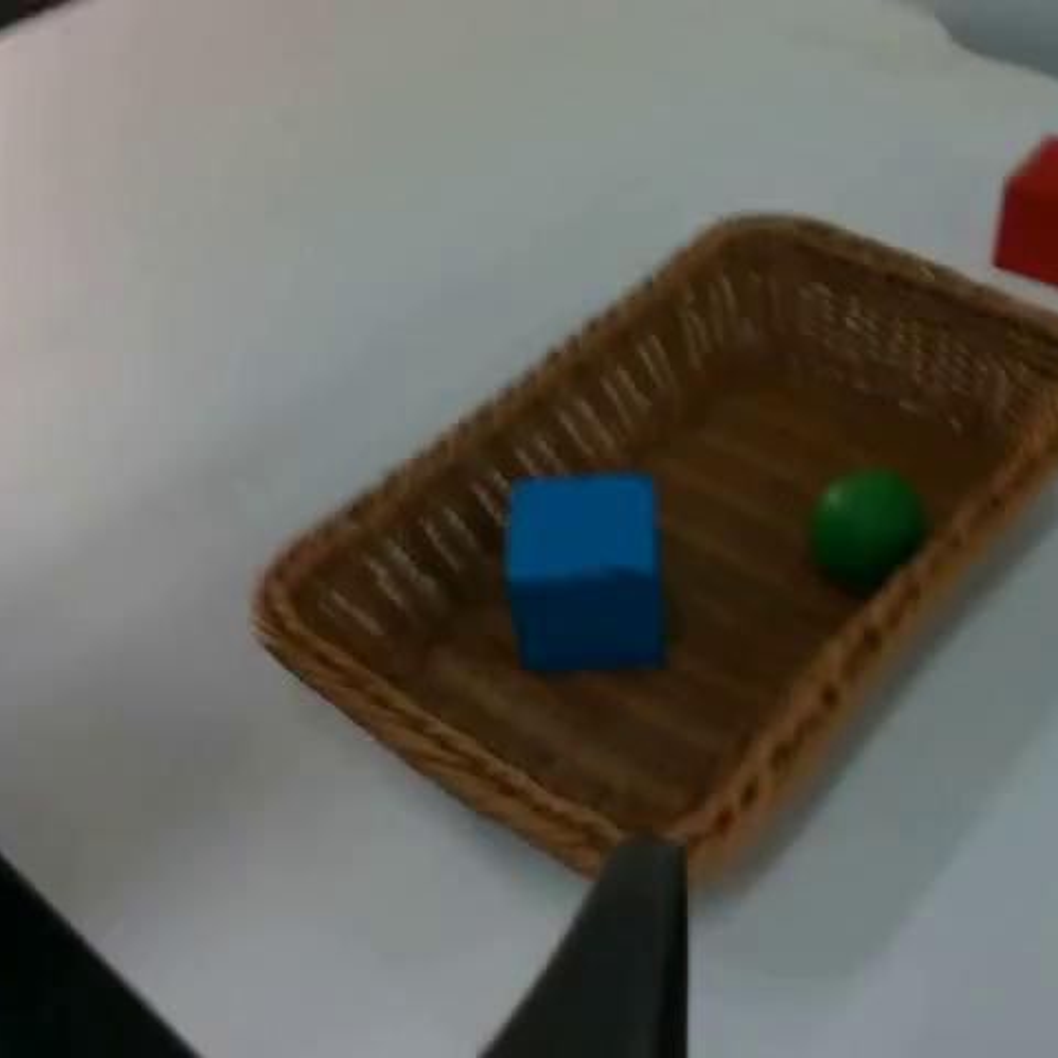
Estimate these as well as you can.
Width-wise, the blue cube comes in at 51 millimeters.
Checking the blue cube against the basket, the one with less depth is the blue cube.
